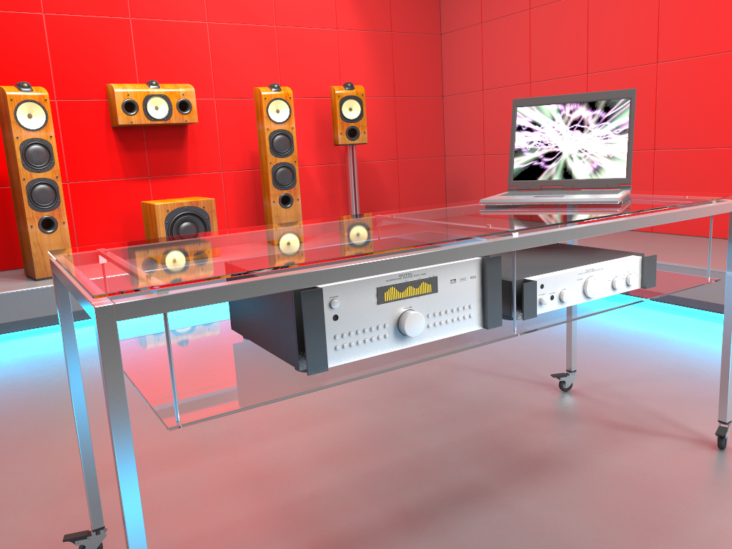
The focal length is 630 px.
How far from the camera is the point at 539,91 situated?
14.7 feet

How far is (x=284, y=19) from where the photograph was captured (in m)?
4.56

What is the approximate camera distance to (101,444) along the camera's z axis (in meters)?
1.98

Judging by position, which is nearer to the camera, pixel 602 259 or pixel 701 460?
pixel 602 259

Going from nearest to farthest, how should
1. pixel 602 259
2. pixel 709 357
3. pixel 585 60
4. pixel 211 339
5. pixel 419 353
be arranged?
pixel 419 353, pixel 211 339, pixel 602 259, pixel 709 357, pixel 585 60

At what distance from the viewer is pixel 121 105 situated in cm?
385

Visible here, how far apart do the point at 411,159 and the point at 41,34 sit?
2.81m

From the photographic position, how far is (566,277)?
1360 millimetres

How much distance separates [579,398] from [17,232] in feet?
11.1

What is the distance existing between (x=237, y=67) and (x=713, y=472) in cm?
386

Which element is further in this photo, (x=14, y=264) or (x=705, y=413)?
(x=14, y=264)

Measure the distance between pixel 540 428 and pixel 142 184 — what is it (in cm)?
322

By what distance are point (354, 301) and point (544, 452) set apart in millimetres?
966

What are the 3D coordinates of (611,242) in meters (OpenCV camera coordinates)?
(1.41, -0.18, 3.63)

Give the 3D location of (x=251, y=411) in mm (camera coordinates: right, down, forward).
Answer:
(-391, 467, 2162)

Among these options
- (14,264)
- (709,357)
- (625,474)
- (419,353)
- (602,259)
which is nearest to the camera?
(419,353)

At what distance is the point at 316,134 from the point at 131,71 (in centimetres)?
137

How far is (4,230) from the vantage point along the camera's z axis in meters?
3.82

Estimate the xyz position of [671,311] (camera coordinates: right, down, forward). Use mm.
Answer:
(1482, 179, 3075)

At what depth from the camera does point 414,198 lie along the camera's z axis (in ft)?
17.6

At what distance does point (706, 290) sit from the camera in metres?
2.83

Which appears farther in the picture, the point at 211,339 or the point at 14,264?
the point at 14,264

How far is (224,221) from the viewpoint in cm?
453
